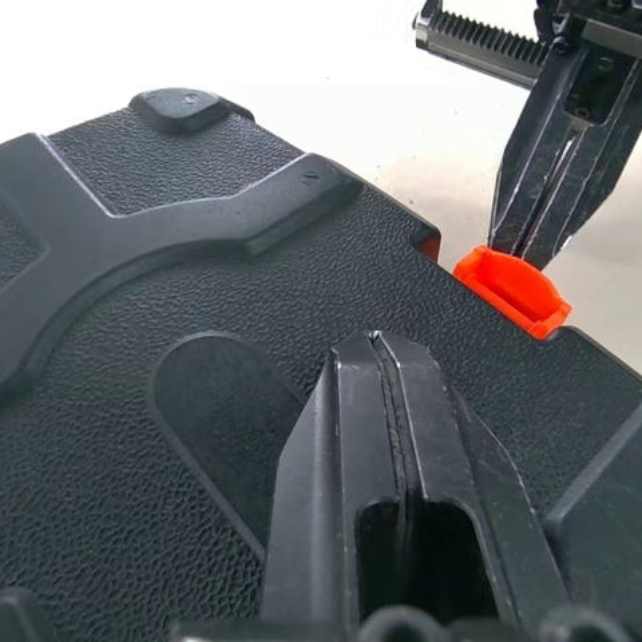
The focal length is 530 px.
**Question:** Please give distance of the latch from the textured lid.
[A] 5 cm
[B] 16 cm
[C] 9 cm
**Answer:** C

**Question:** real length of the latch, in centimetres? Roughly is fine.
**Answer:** 3 cm.

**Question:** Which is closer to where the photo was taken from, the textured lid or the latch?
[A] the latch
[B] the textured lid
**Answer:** B

